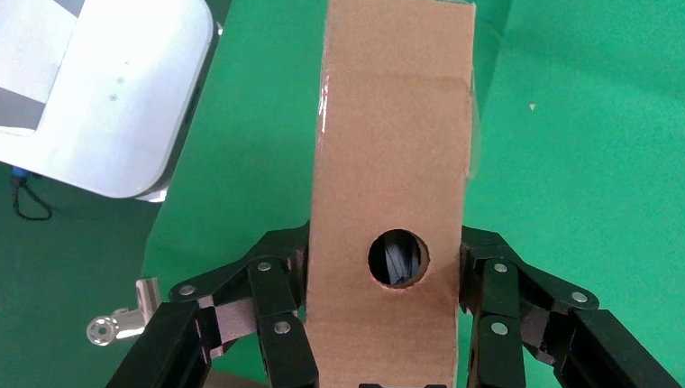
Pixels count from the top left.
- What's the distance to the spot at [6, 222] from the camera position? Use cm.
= 98.0
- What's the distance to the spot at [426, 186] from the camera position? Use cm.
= 12.9
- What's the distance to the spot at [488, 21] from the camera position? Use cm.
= 38.1
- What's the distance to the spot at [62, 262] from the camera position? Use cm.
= 95.9
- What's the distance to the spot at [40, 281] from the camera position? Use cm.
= 96.0
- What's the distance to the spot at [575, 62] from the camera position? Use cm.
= 36.9
